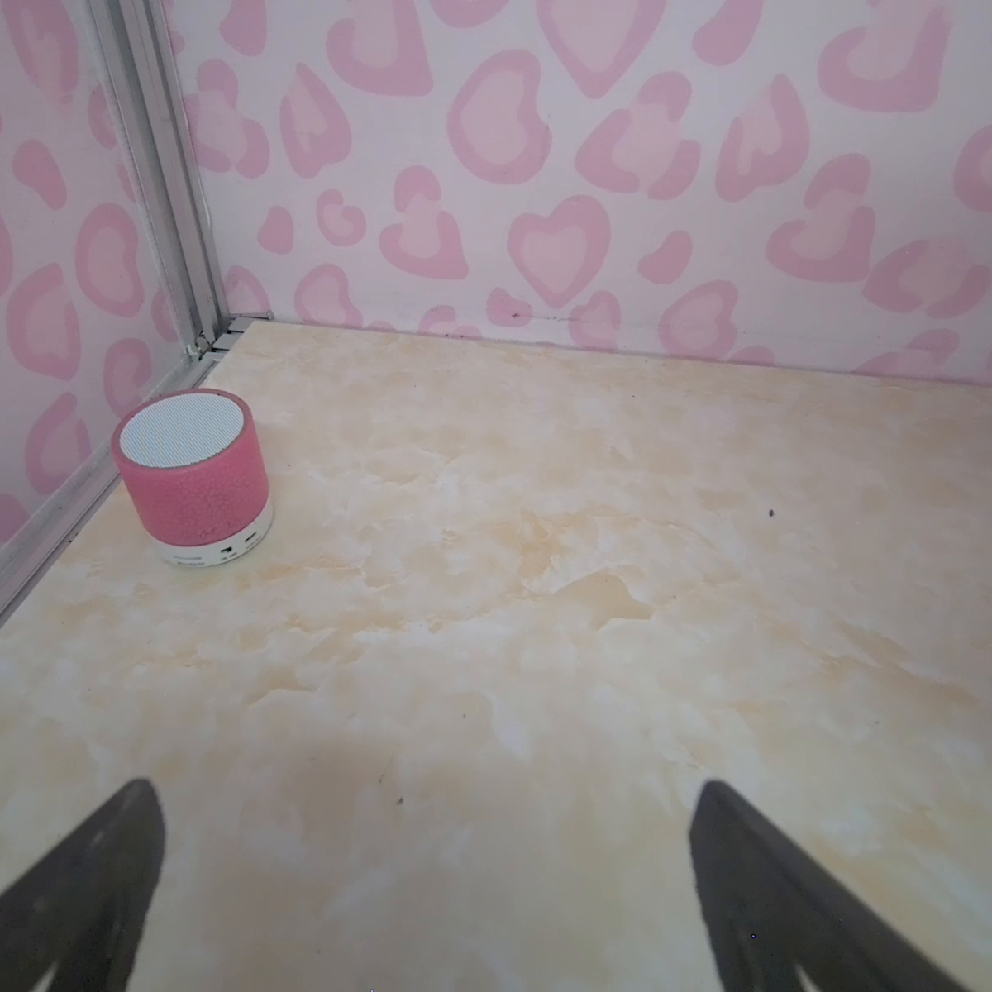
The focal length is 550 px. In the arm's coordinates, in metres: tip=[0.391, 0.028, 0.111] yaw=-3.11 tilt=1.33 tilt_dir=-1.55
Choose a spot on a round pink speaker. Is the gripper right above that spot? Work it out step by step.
Round pink speaker: pixel (185, 445)
Going straight down, the gripper lands at: (410, 972)
Offset right in the image ≈ -0.098 m
Offset up in the image ≈ 0.159 m
Image right, in the arm's axes = (cos(yaw), sin(yaw)) = (cos(-3.11), sin(-3.11)) = (-1.000, -0.032)
Image up, in the arm's axes = (-sin(yaw), cos(yaw)) = (0.032, -1.000)
Move = offset right × image right + offset up × image up = -0.098 × (-1.000, -0.032) + 0.159 × (0.032, -1.000) = (0.103, -0.156) m
Target = tip + move = (0.391, 0.028) + (0.103, -0.156) = (0.494, -0.128) m
Distance to move = √(0.103² + (-0.156)²) = 0.187 m
Lined up (within 0.02 m)? 0.187 ≥ 0.02, so no
